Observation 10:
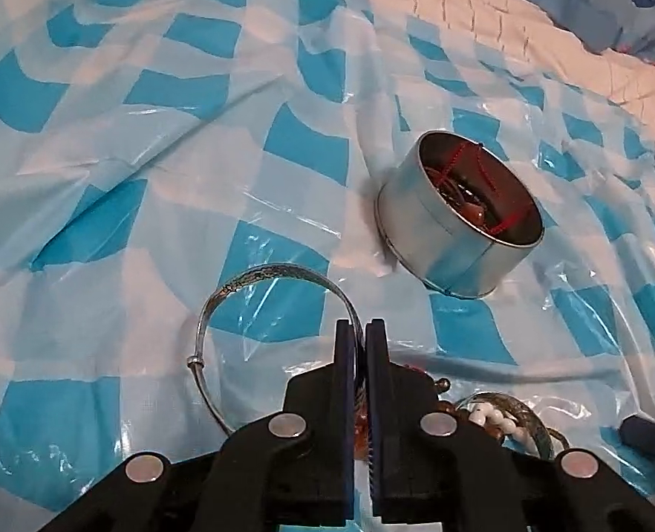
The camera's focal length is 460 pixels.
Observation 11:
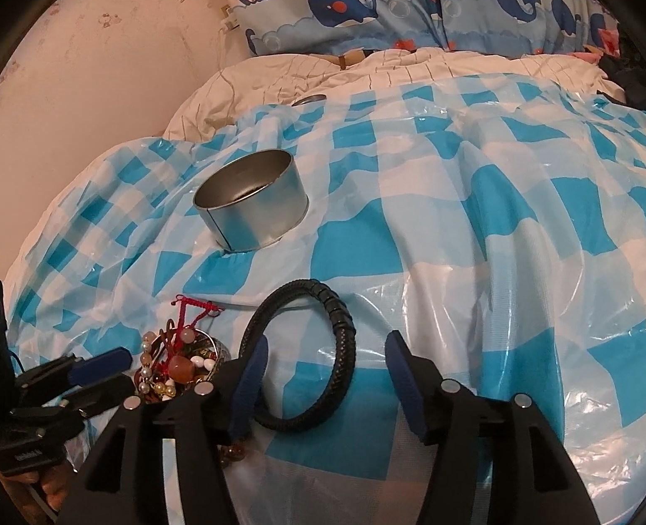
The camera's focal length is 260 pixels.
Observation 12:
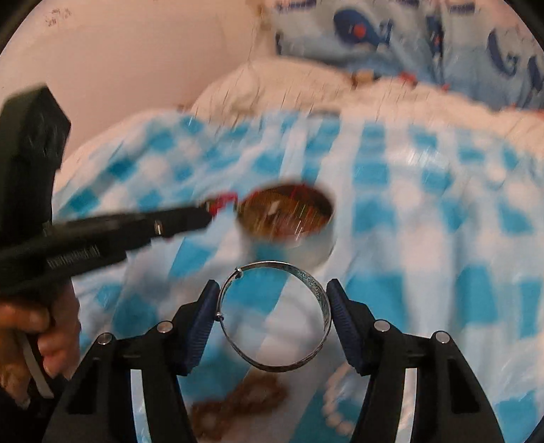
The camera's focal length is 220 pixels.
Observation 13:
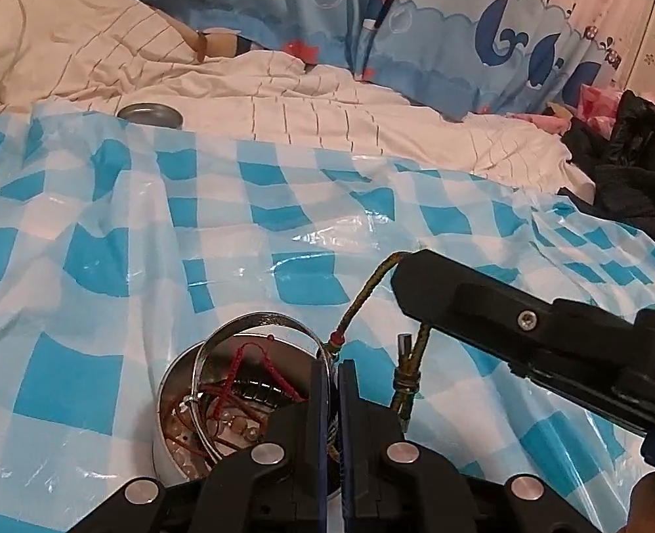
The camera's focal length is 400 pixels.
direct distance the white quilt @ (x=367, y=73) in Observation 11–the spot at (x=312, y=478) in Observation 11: 0.844 m
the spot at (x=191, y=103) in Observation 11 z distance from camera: 0.642 m
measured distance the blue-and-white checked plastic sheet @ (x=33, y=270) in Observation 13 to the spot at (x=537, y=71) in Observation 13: 1.399 m
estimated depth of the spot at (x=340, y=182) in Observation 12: 0.302 m
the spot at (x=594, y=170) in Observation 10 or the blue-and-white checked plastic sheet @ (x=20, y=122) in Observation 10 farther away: the spot at (x=594, y=170) in Observation 10
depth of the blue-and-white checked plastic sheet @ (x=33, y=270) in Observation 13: 0.206 m
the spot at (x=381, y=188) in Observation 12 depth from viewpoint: 0.274 m
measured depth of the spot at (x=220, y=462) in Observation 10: 0.073 m
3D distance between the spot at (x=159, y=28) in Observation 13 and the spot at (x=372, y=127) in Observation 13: 0.523 m
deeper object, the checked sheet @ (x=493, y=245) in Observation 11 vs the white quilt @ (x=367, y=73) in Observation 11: the white quilt
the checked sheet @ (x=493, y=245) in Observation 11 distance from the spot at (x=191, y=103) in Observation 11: 0.902 m
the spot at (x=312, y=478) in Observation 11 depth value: 0.077 m
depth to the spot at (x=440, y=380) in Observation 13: 0.263 m
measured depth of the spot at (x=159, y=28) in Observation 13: 0.718 m
